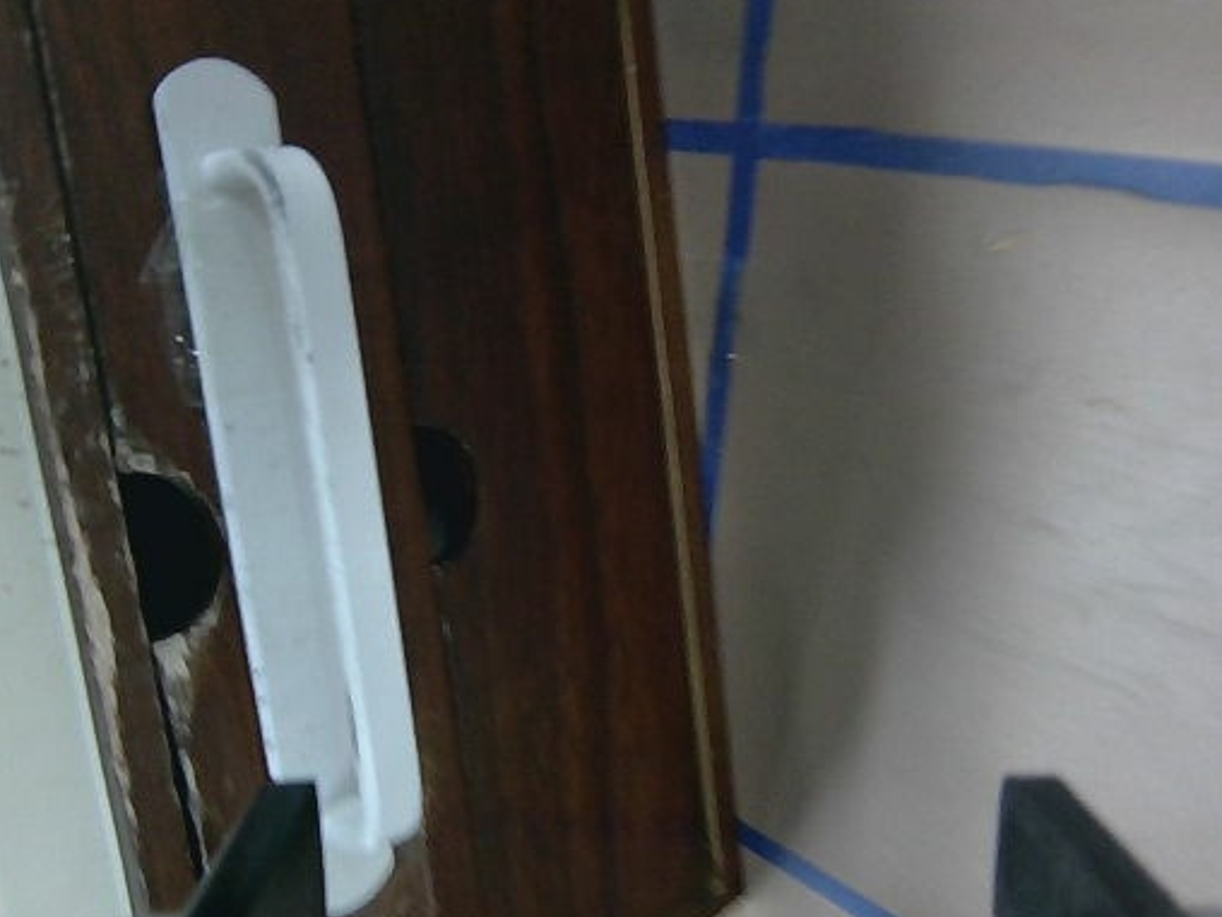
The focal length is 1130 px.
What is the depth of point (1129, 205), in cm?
27.0
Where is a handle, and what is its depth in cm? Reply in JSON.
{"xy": [253, 208], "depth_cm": 25.3}
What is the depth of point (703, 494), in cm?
38.4
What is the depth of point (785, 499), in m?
0.363
